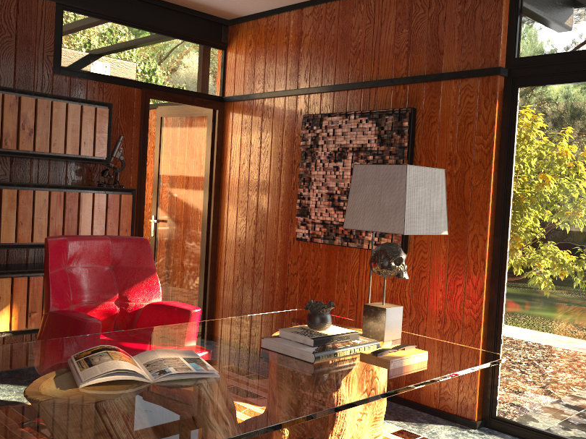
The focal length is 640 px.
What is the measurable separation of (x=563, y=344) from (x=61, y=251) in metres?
2.55

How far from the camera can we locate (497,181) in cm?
351

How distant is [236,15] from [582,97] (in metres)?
2.73

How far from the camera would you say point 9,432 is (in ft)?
4.92

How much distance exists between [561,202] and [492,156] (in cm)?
43

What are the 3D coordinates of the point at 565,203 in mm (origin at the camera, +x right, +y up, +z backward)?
(1388, 81, -3261)

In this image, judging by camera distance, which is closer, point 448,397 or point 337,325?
point 337,325

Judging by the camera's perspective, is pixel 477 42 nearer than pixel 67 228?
Yes

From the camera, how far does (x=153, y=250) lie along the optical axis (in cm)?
553

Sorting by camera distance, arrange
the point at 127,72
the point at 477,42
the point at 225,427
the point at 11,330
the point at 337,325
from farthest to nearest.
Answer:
the point at 127,72
the point at 11,330
the point at 477,42
the point at 337,325
the point at 225,427

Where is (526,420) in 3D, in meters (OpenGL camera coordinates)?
(1.24, -1.07, -3.40)

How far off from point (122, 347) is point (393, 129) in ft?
7.25

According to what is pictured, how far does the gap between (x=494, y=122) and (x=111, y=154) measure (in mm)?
2426

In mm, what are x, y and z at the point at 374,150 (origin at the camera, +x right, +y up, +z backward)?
(505, 425, -3957)

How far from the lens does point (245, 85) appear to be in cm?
495

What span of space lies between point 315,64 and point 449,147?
1.25m

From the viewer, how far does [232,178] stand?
5.05 metres

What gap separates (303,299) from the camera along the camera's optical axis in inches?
176

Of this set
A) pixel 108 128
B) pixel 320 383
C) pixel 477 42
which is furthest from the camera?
pixel 108 128

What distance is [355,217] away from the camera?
2.67 metres

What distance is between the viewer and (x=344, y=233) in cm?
412

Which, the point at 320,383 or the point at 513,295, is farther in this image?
the point at 513,295

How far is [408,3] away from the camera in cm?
388
